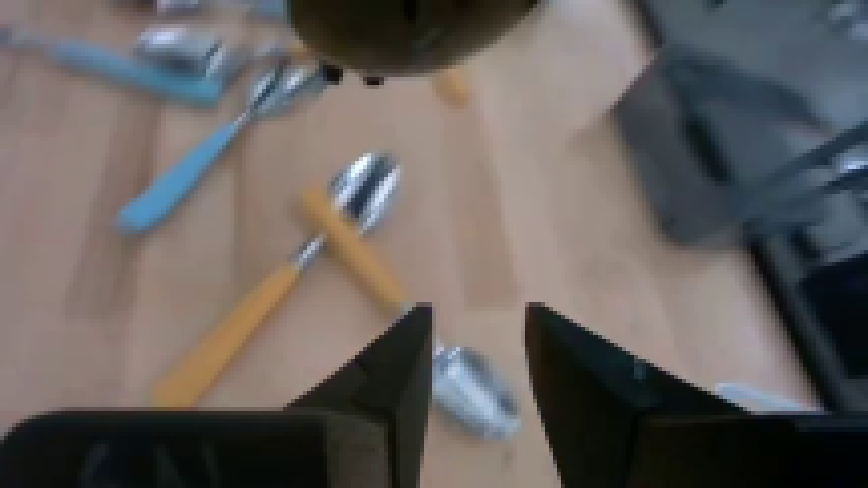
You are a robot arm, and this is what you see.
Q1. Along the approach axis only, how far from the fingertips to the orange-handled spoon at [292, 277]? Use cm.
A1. The orange-handled spoon at [292, 277]: 13 centimetres.

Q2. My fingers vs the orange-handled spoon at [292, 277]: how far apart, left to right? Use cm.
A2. Looks like 9 centimetres to the left.

